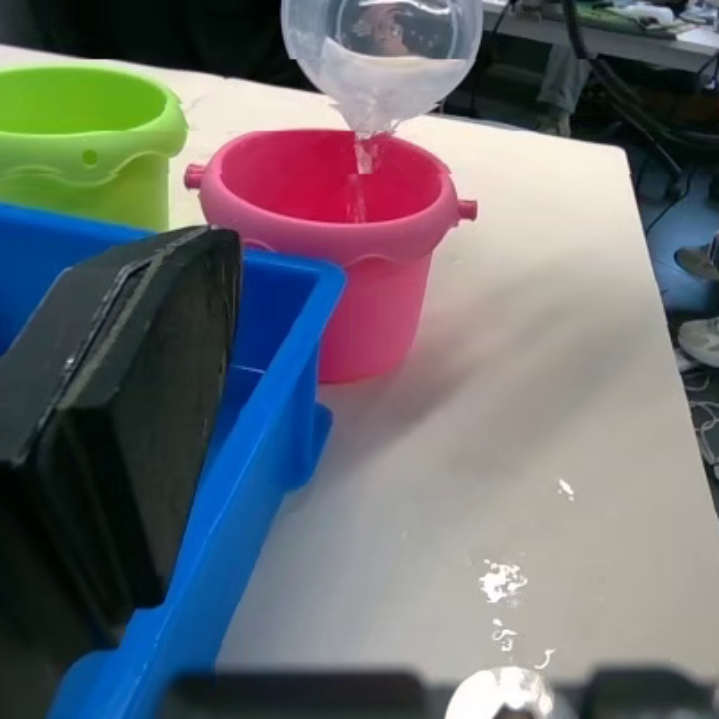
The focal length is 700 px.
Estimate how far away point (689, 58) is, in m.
0.99
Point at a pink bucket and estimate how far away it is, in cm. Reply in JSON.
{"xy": [284, 189], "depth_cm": 34.5}
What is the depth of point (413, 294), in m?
0.32
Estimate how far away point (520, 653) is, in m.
0.23
